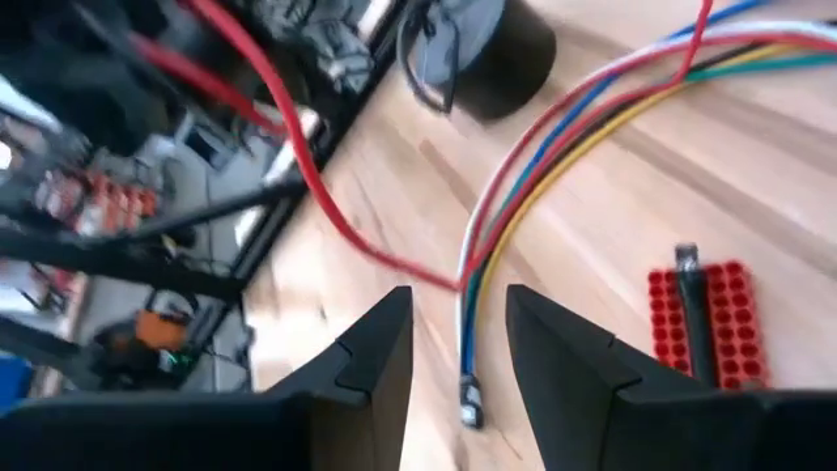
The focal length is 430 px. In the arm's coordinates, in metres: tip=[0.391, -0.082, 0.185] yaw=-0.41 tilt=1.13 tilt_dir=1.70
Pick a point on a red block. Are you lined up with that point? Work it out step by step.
Red block: pixel (739, 352)
Spot straight below the gripper: (704, 391)
Error right in the picture ≈ 0.024 m
Error up in the picture ≈ 0.013 m
Picture right, in the arm's axes = (cos(yaw), sin(yaw)) = (cos(-0.41), sin(-0.41)) = (0.917, -0.399)
Picture up, in the arm's axes = (-sin(yaw), cos(yaw)) = (0.399, 0.917)
Move = error right × picture right + error up × picture up = 0.024 × (0.917, -0.399) + 0.013 × (0.399, 0.917) = (0.027, 0.002) m
Target = tip + move = (0.391, -0.082) + (0.027, 0.002) = (0.418, -0.080) m
Distance to move = √(0.027² + 0.002²) = 0.027 m
Lined up (within 0.02 m)? 0.027 ≥ 0.02, so no
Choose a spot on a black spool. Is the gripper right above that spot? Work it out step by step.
Black spool: pixel (504, 37)
Spot straight below the gripper: (704, 391)
Error right in the picture ≈ -0.036 m
Error up in the picture ≈ 0.253 m
Picture right, in the arm's axes = (cos(yaw), sin(yaw)) = (cos(-0.41), sin(-0.41)) = (0.917, -0.399)
Picture up, in the arm's axes = (-sin(yaw), cos(yaw)) = (0.399, 0.917)
Move = error right × picture right + error up × picture up = -0.036 × (0.917, -0.399) + 0.253 × (0.399, 0.917) = (0.068, 0.246) m
Target = tip + move = (0.391, -0.082) + (0.068, 0.246) = (0.459, 0.164) m
Distance to move = √(0.068² + 0.246²) = 0.255 m
Lined up (within 0.02 m)? 0.255 ≥ 0.02, so no
